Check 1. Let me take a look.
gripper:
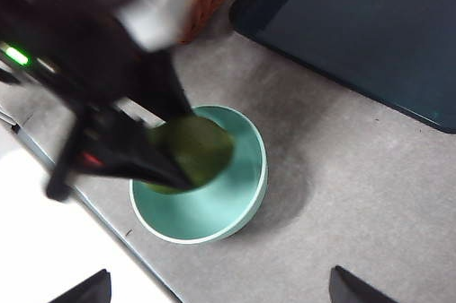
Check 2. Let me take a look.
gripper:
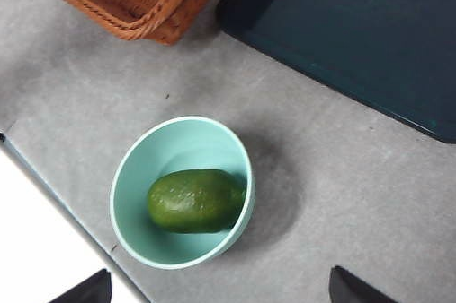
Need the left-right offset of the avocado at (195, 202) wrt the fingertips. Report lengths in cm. left 1.9
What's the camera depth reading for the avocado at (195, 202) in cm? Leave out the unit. 30.3
